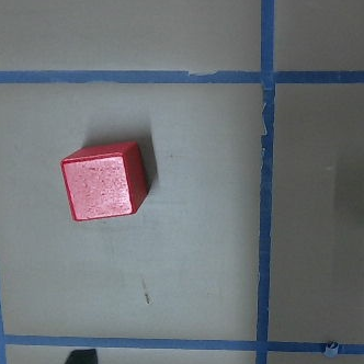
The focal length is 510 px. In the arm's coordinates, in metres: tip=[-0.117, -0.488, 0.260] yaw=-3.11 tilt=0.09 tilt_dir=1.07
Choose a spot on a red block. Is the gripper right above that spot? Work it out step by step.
Red block: pixel (105, 182)
Where the gripper would land: (241, 183)
Gap right in the picture ~ -0.100 m
Gap up in the picture ~ 0.013 m
Picture right, in the arm's axes = (cos(yaw), sin(yaw)) = (cos(-3.11), sin(-3.11)) = (-1.000, -0.032)
Picture up, in the arm's axes = (-sin(yaw), cos(yaw)) = (0.032, -1.000)
Move = gap right * picture right + gap up * picture up = -0.100 * (-1.000, -0.032) + 0.013 * (0.032, -1.000) = (0.100, -0.010) m
Target = tip + move = (-0.117, -0.488) + (0.100, -0.010) = (-0.017, -0.498) m
Length of the move = sqrt(0.100**2 + (-0.010)**2) = 0.100 m
Lined up (within 0.02 m)? 0.100 >= 0.02, so no
